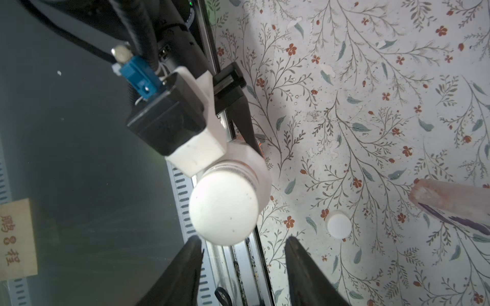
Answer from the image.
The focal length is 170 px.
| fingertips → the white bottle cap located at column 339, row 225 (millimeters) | 255 |
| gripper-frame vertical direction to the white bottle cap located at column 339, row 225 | down |
